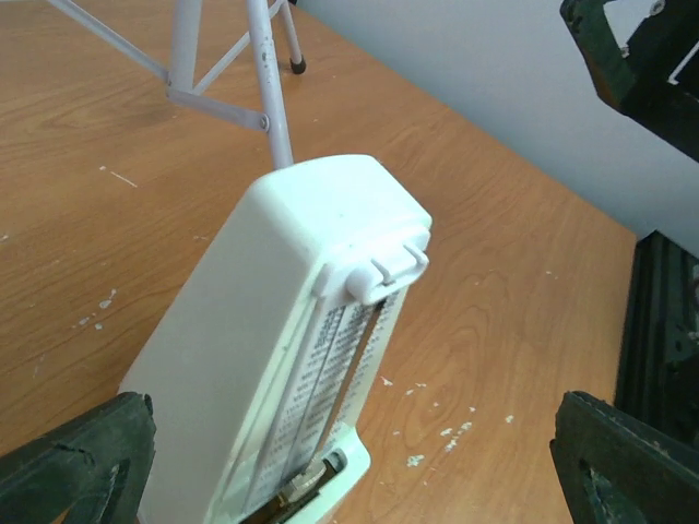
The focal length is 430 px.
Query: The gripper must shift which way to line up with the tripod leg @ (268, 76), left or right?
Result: left
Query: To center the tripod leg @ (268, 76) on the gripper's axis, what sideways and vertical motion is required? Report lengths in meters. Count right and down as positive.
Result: -0.048, -0.066
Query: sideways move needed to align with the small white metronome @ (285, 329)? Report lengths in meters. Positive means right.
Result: -0.014
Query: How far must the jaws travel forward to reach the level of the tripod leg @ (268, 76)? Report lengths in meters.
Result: 0.193
